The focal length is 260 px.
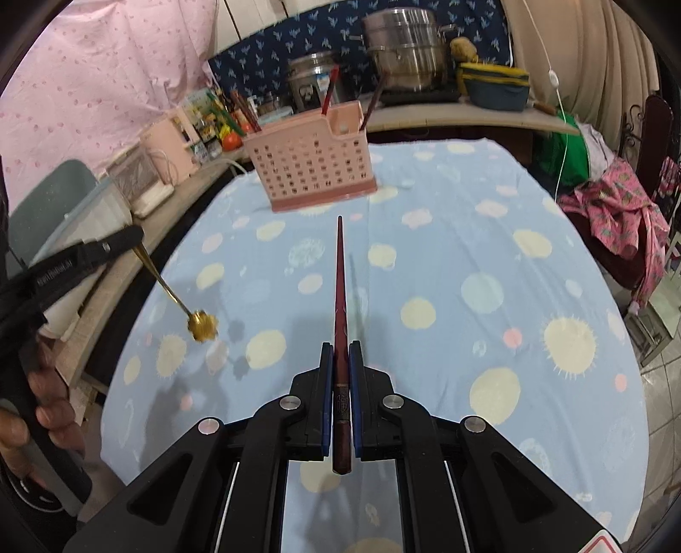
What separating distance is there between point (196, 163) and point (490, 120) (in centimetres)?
91.8

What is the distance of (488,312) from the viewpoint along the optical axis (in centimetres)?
22.1

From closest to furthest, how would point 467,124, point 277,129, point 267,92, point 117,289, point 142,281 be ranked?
point 277,129
point 117,289
point 142,281
point 467,124
point 267,92

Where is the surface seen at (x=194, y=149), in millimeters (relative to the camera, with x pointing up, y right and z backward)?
(499, -541, -759)

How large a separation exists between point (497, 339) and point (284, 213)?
0.359 m

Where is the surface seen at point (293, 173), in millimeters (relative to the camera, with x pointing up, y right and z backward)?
(176, -76, -382)

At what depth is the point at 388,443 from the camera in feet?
0.203

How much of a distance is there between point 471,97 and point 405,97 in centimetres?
22.4

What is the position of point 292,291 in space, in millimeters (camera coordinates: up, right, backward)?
(-6, -58, -303)

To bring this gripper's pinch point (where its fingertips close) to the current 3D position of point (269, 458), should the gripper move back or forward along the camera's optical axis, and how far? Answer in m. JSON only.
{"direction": "back", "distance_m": 0.077}

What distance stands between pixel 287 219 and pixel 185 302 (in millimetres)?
203

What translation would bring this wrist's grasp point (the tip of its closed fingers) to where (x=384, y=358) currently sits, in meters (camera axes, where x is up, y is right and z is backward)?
(-0.027, 0.035, -0.093)

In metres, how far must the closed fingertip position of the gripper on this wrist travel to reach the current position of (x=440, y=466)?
0.084

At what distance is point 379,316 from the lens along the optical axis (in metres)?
0.251

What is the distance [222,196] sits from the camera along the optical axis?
1.827ft

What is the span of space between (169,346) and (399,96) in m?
0.918

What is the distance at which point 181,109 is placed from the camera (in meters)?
0.569

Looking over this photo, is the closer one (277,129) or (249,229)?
(277,129)

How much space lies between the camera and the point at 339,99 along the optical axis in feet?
2.716

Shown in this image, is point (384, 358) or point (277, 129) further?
point (277, 129)

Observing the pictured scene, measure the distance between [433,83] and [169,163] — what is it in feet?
2.969

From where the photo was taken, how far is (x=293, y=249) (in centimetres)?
34.8

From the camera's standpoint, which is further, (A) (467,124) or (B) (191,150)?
(B) (191,150)

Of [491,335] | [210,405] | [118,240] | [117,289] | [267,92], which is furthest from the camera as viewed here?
[267,92]

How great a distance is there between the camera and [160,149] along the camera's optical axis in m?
0.600

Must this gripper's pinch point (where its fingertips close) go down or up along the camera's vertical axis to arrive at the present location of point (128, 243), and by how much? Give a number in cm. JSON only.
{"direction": "up", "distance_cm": 6.7}

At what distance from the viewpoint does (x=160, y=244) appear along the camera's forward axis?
471mm
